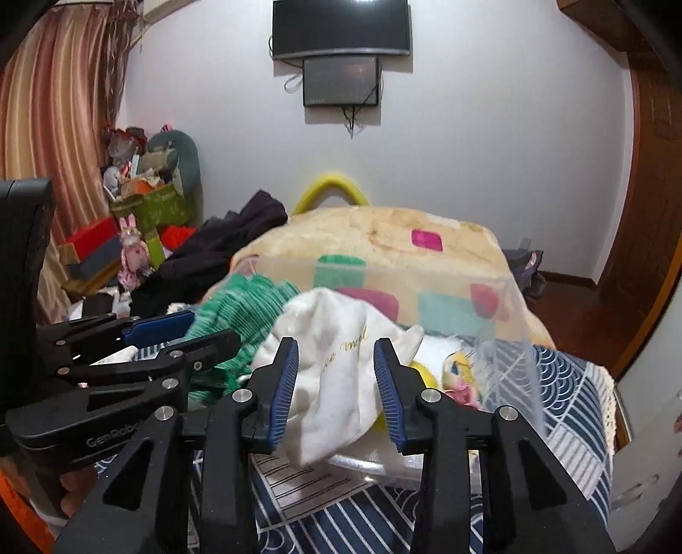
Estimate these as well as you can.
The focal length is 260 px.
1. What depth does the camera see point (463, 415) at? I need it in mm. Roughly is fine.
approximately 66 mm
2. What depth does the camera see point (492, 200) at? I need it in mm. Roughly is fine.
approximately 1300 mm
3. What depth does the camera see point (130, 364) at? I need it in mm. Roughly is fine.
approximately 86 mm
